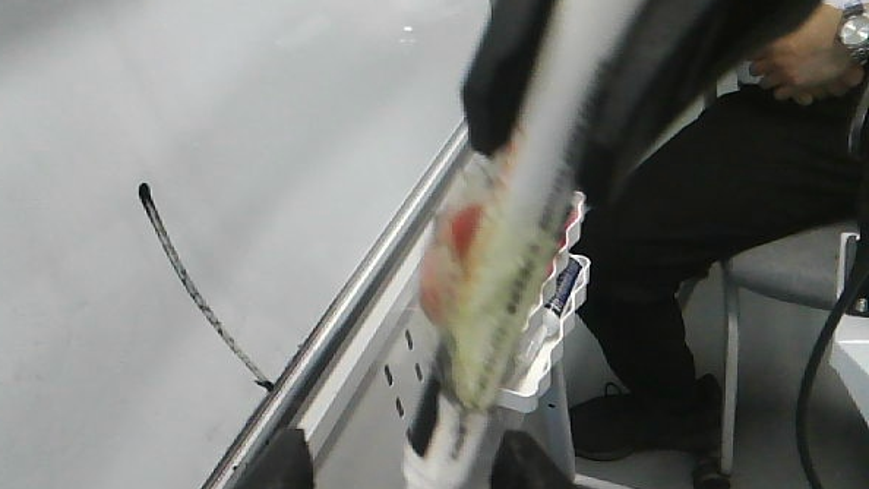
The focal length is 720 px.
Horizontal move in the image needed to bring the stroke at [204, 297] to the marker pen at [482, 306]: right.
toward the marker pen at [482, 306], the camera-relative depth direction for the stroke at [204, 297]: closer
